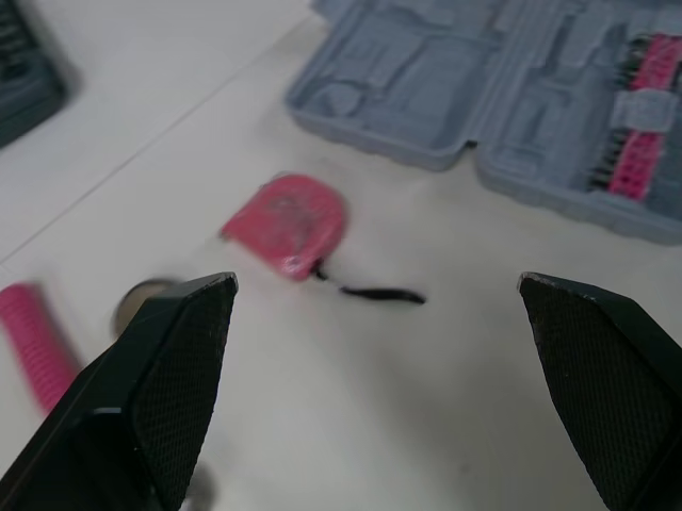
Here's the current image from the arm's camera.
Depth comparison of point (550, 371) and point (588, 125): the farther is point (588, 125).
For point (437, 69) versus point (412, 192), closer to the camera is point (412, 192).
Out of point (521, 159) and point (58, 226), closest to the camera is point (521, 159).
